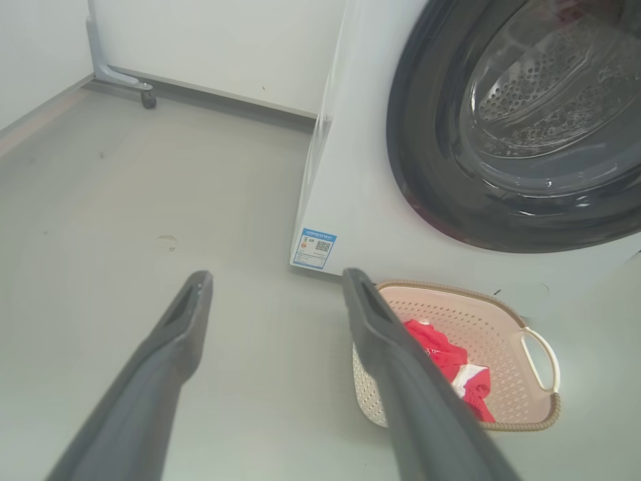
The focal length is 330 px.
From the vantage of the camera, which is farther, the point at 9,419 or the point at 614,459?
the point at 614,459

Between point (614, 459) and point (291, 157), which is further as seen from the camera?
point (291, 157)

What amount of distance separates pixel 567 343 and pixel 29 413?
1082 millimetres

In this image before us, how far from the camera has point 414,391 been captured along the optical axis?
0.213 feet

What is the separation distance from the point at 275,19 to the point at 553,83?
0.814m

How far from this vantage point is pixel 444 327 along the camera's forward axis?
0.675m

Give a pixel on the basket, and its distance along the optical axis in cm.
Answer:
(476, 314), 64.0 cm

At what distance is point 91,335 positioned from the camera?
1.711 feet

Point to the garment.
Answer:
(443, 347)

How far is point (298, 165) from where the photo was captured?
3.467ft

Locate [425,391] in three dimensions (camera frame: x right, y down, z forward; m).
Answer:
(0.020, 0.029, 0.064)

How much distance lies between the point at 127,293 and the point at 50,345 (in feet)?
0.500

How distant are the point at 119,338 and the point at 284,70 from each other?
93.9 cm

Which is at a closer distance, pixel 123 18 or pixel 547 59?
pixel 547 59

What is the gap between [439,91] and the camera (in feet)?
1.420

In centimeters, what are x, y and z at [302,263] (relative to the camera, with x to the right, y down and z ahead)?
(-4.0, 5.2, 71.6)

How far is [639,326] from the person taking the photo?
0.920 m

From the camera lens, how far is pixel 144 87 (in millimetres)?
1102

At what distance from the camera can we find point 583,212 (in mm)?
521
